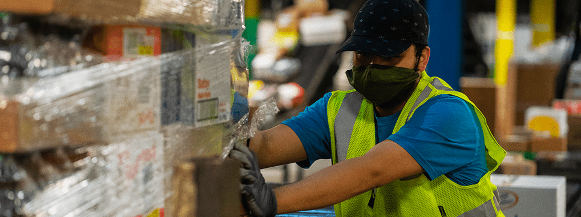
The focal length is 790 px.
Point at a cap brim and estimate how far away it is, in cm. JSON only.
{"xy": [374, 45], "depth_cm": 175.5}
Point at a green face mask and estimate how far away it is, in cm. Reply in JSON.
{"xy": [380, 81], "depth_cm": 179.6}
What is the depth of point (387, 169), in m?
1.61
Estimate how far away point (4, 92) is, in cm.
120.5
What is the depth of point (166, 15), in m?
1.37
